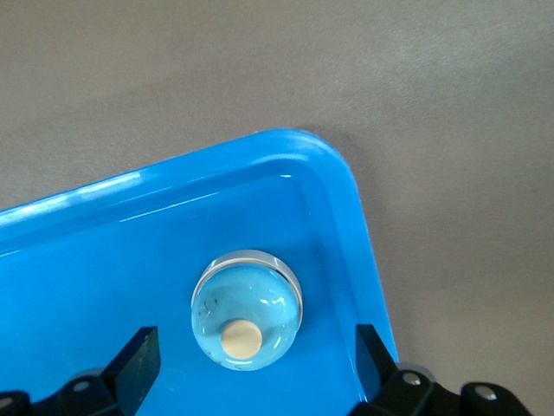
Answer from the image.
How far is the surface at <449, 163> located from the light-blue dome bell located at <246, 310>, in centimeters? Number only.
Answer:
13.7
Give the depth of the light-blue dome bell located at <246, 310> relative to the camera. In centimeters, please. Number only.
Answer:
16.4
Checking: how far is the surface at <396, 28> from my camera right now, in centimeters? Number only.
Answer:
17.4
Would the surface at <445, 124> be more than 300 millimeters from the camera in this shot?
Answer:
nope
